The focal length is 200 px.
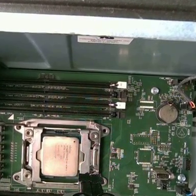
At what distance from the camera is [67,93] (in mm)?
216

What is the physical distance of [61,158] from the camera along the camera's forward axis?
20.8 cm

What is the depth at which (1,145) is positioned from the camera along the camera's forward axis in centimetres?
20.6

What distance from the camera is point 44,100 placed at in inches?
8.40

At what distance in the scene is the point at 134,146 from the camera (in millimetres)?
224

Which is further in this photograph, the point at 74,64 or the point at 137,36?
the point at 74,64

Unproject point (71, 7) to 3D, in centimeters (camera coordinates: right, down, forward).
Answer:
(-0.9, -3.2, 7.1)

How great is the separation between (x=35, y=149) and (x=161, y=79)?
0.511 ft

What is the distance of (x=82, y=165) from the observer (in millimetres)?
210

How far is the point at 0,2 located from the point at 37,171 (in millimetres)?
179

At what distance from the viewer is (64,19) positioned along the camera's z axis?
2.79 inches

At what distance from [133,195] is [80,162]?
0.07 metres

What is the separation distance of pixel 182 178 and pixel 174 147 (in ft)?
0.12

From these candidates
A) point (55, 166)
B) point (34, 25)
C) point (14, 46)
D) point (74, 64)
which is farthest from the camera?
point (55, 166)

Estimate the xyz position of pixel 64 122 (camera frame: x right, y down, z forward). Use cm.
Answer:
(-3.6, 2.7, 21.5)

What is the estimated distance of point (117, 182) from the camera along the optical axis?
22.2 centimetres

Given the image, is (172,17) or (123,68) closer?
(172,17)
